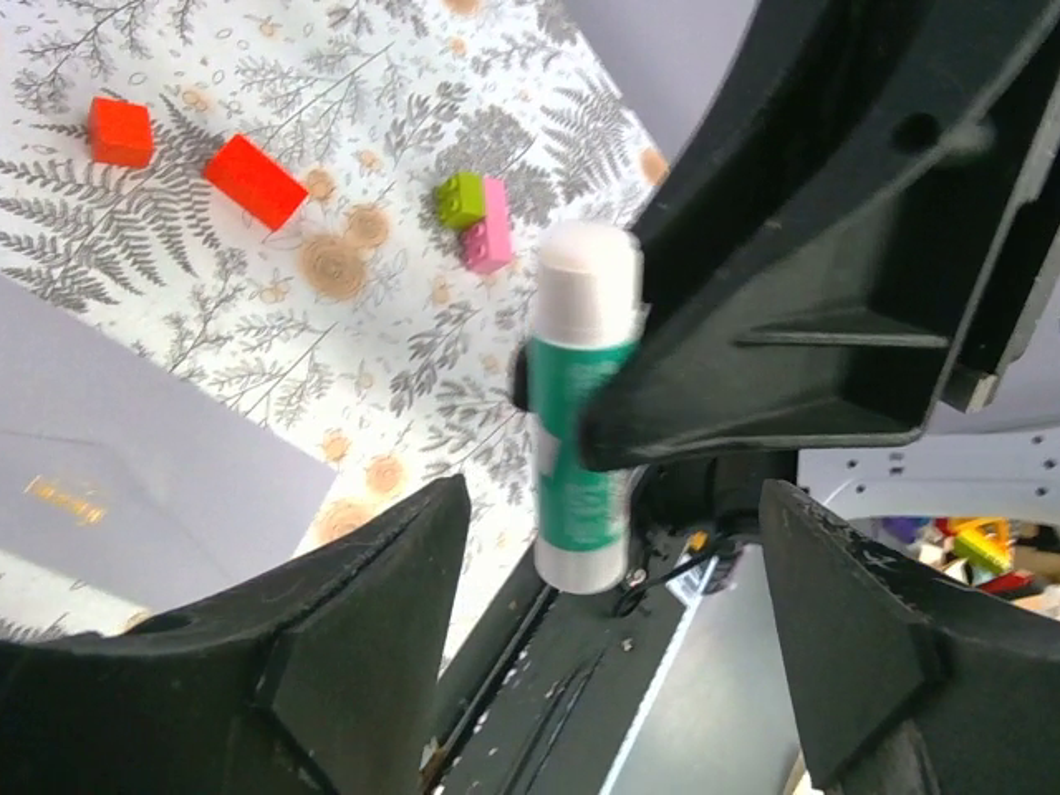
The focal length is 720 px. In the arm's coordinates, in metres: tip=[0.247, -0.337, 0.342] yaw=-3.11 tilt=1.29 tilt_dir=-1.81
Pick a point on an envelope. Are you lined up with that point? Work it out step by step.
Envelope: at (88, 464)
Spot straight below the gripper: (610, 494)
Offset right in the image ≈ -0.062 m
Offset up in the image ≈ 0.052 m
Image right, in the arm's axes = (cos(yaw), sin(yaw)) = (cos(-3.11), sin(-3.11)) = (-1.000, -0.032)
Image up, in the arm's axes = (-sin(yaw), cos(yaw)) = (0.032, -1.000)
Move = offset right * image right + offset up * image up = -0.062 * (-1.000, -0.032) + 0.052 * (0.032, -1.000) = (0.064, -0.050) m
Goal = tip + move = (0.247, -0.337) + (0.064, -0.050) = (0.311, -0.387) m
Length of the move = sqrt(0.064^2 + (-0.050)^2) = 0.081 m
Lined up (within 0.02 m)? 0.081 >= 0.02, so no
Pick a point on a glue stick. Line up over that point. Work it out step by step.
Glue stick: at (585, 310)
Spot straight below the gripper: (610, 494)
Offset right in the image ≈ -0.029 m
Offset up in the image ≈ 0.023 m
Image right, in the arm's axes = (cos(yaw), sin(yaw)) = (cos(-3.11), sin(-3.11)) = (-1.000, -0.032)
Image up, in the arm's axes = (-sin(yaw), cos(yaw)) = (0.032, -1.000)
Move = offset right * image right + offset up * image up = -0.029 * (-1.000, -0.032) + 0.023 * (0.032, -1.000) = (0.030, -0.022) m
Goal = tip + move = (0.247, -0.337) + (0.030, -0.022) = (0.277, -0.359) m
Length of the move = sqrt(0.030^2 + (-0.022)^2) = 0.037 m
Lined up to begin with (within 0.02 m)? 0.037 >= 0.02, so no
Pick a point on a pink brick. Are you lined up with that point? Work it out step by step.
Pink brick: at (487, 252)
Spot straight below the gripper: (610, 494)
Offset right in the image ≈ 0.141 m (measured parallel to the ground, though from here the point appears left of the landing spot)
Offset up in the image ≈ 0.236 m
Image right, in the arm's axes = (cos(yaw), sin(yaw)) = (cos(-3.11), sin(-3.11)) = (-1.000, -0.032)
Image up, in the arm's axes = (-sin(yaw), cos(yaw)) = (0.032, -1.000)
Move = offset right * image right + offset up * image up = 0.141 * (-1.000, -0.032) + 0.236 * (0.032, -1.000) = (-0.133, -0.241) m
Goal = tip + move = (0.247, -0.337) + (-0.133, -0.241) = (0.114, -0.578) m
Length of the move = sqrt((-0.133)^2 + (-0.241)^2) = 0.275 m
Lined up (within 0.02 m)? 0.275 >= 0.02, so no
